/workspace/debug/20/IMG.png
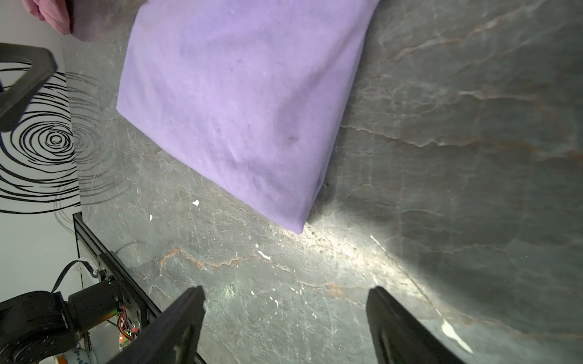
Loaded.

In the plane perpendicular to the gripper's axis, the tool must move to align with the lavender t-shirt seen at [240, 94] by 3 cm left and 8 cm up.
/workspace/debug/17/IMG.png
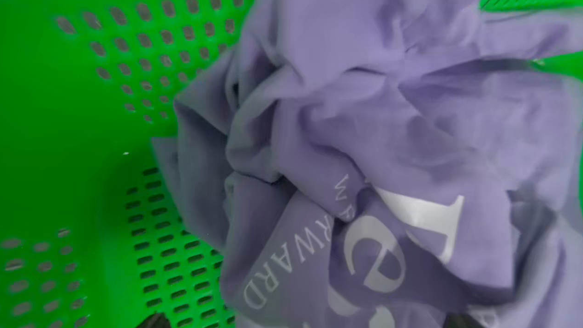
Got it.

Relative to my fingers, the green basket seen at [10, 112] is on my left.
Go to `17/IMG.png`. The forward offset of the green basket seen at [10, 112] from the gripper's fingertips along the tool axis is 3 cm.
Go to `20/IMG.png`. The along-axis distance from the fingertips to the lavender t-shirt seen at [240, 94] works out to 7 cm.
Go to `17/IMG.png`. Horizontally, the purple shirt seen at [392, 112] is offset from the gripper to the right.
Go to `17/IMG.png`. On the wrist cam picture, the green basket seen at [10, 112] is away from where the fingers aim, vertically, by 5 cm up.
